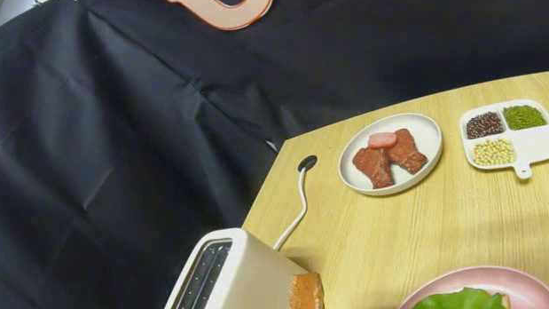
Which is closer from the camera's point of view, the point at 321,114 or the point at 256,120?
the point at 321,114

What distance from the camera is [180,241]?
922 mm

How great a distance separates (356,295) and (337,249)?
0.103 metres

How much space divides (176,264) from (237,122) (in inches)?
25.04

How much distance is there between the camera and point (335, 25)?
659 millimetres

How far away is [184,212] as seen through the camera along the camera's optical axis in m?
0.969

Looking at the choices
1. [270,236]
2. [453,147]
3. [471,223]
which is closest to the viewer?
[471,223]

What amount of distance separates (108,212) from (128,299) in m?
0.329

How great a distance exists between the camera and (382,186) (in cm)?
44.2

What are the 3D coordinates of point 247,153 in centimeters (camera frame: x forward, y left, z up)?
(113.1, 10.3, 0.8)

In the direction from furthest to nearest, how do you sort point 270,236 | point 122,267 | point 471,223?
point 122,267, point 270,236, point 471,223

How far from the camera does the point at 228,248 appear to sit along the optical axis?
32.5 centimetres

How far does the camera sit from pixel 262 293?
0.305 metres

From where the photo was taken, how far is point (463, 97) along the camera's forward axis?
0.500 meters

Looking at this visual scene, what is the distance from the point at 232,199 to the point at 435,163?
2.652ft

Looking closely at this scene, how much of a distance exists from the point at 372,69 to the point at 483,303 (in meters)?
0.677

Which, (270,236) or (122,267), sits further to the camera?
(122,267)

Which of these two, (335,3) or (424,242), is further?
(335,3)

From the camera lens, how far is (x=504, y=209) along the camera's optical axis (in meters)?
0.278

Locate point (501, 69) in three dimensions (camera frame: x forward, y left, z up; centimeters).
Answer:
(49.4, -49.8, 26.3)

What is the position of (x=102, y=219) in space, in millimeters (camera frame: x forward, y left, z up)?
(808, 565, -207)

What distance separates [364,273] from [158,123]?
3.025 feet

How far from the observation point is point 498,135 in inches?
13.61
